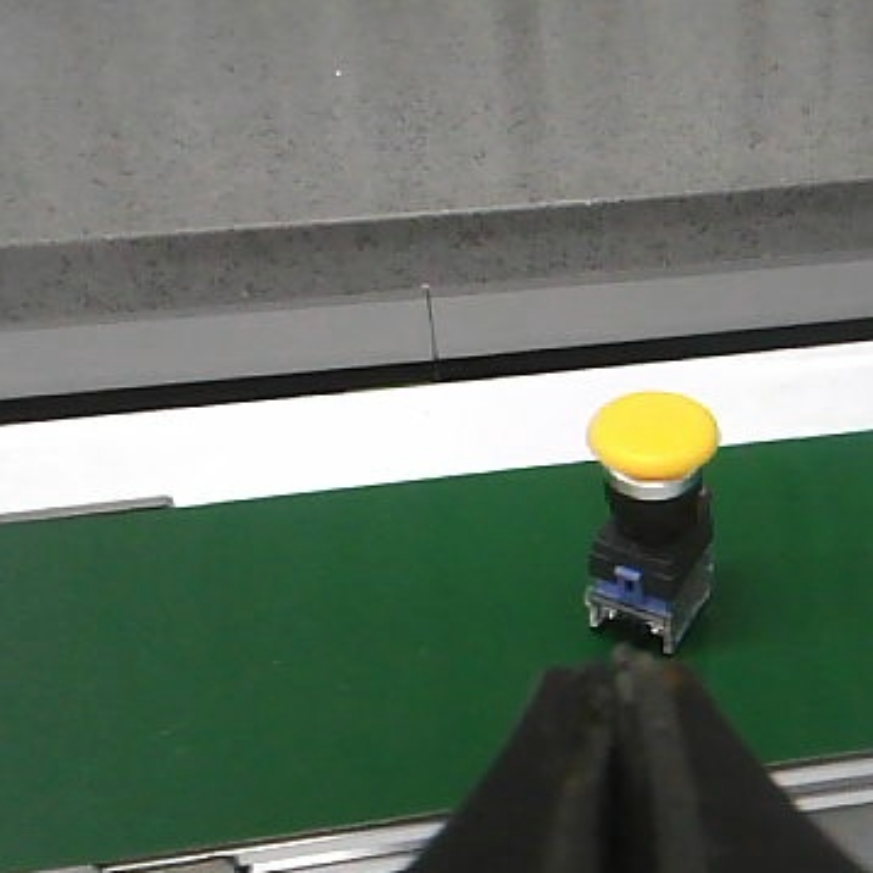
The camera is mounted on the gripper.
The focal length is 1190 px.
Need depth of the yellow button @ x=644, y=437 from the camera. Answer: The depth is 33.4 cm.
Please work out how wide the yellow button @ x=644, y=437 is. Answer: Just about 3.6 cm.
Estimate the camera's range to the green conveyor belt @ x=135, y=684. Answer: That's 36.7 cm.
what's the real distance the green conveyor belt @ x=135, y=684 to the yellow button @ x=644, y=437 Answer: They're about 17.5 cm apart.
